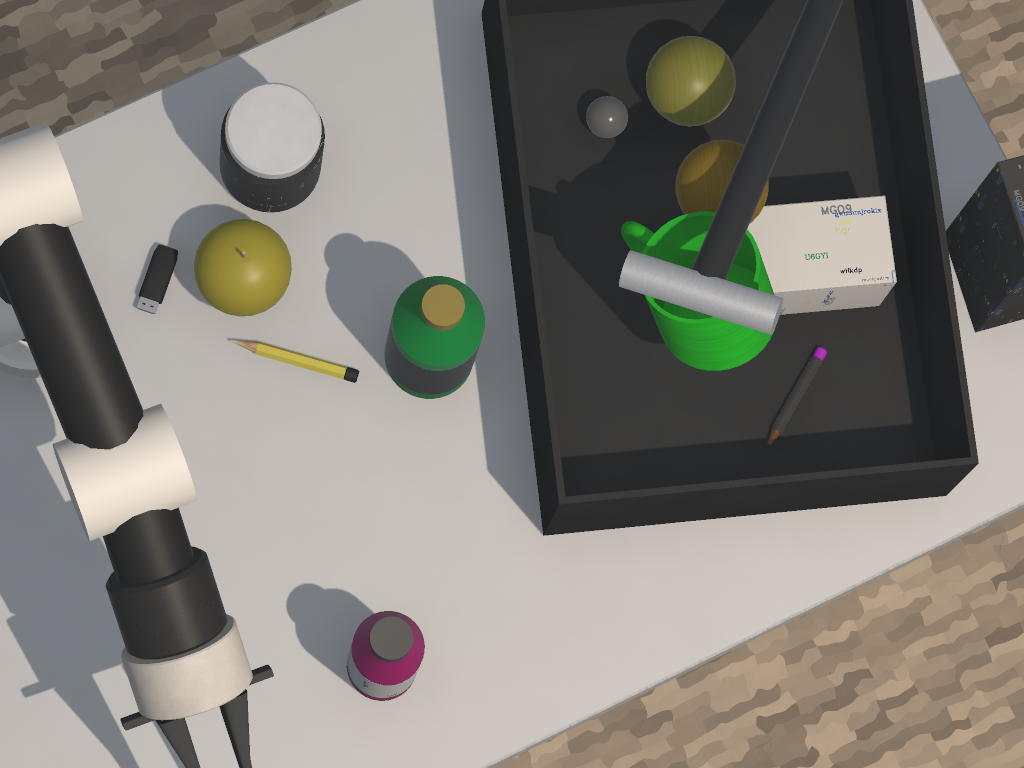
In the real scene, the hammer at 741,196 and pixel 609,76 are separated by 0.24 m, point to point.
The ball at 607,117 appears at a camera distance of 2.89 m.
The segment joining the ball at 607,117 and the pen at 796,394 has a length of 0.25 m.
